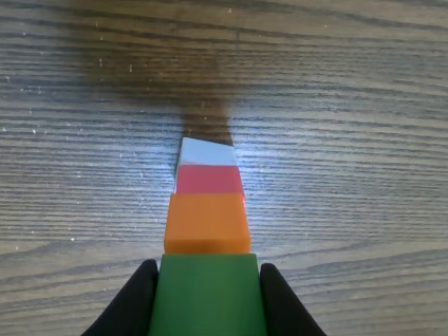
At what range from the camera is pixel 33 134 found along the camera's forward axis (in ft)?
0.530

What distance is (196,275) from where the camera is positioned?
84 millimetres

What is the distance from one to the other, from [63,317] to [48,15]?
179 mm

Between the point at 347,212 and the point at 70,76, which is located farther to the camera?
the point at 347,212

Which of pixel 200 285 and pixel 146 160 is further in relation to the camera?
pixel 146 160

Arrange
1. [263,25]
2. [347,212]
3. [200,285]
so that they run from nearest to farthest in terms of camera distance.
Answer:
[200,285] < [263,25] < [347,212]

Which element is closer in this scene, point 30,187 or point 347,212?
point 30,187

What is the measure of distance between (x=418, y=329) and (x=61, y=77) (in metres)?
0.276

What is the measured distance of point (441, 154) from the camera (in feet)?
0.599

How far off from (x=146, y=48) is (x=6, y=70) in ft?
0.205

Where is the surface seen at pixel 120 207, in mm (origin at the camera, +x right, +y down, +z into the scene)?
(-56, 21, 183)

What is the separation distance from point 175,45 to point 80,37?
40mm

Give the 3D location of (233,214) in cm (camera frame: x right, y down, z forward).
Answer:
(0.3, 1.5, 10.9)

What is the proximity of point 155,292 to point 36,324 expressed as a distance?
188 millimetres

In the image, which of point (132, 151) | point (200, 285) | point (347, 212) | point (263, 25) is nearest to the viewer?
point (200, 285)

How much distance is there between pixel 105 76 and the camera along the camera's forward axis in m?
0.153

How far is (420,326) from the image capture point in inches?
9.58

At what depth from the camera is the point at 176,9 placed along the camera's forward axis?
0.143 m

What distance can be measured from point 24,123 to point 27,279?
100 millimetres

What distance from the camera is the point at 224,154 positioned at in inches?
6.50

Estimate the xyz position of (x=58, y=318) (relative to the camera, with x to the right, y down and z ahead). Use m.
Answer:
(-0.107, 0.097, 0.217)

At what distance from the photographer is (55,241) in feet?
0.622

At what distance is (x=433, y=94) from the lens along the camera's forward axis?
6.61 inches
